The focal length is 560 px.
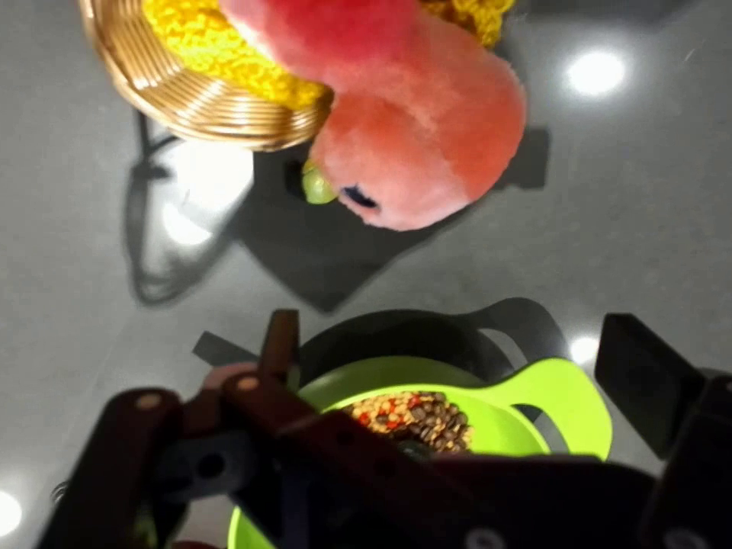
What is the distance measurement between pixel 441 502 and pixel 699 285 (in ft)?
1.289

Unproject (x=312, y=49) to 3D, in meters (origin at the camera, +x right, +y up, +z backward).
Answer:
(-0.020, 0.085, -0.210)

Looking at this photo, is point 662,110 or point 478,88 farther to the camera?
point 662,110

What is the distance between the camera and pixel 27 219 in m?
0.319

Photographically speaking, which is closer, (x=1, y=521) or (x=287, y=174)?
(x=287, y=174)

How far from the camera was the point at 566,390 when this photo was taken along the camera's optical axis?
307 mm

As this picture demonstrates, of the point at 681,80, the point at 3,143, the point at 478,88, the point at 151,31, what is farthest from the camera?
the point at 681,80

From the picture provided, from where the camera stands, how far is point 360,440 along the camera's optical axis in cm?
9.1

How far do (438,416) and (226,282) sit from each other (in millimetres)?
167

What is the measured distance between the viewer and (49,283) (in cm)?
33.2

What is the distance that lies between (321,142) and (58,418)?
0.877 feet

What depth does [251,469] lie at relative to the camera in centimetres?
11.5

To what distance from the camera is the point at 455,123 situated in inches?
8.45

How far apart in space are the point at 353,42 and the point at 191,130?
0.317 feet

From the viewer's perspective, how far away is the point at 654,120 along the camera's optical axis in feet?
1.164

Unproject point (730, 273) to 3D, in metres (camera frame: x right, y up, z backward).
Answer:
(0.254, 0.001, -0.399)

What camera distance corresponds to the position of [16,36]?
0.290m
